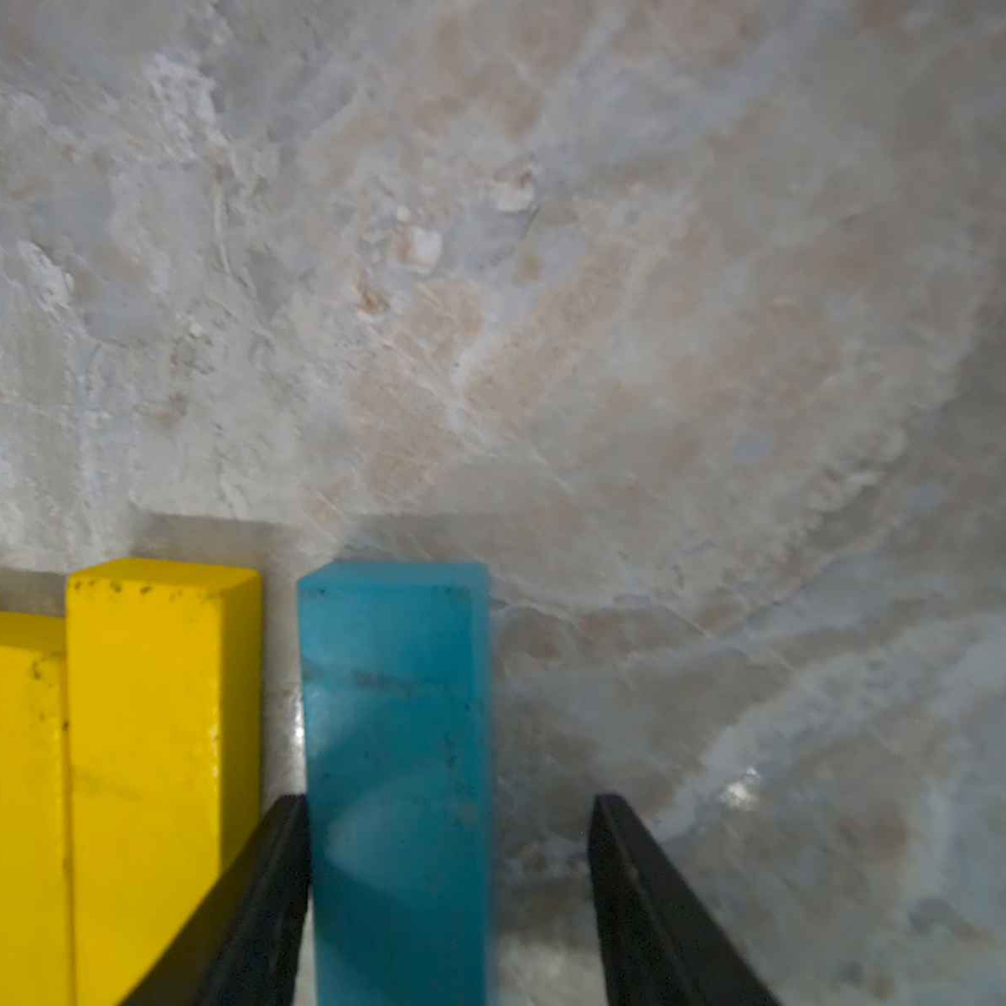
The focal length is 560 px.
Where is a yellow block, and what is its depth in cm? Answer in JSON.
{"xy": [164, 623], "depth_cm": 9.3}
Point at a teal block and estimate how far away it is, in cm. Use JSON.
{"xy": [393, 882], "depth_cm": 8.7}
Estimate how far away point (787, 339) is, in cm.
8.6
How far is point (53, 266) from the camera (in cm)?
10.8
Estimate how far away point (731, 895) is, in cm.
9.5
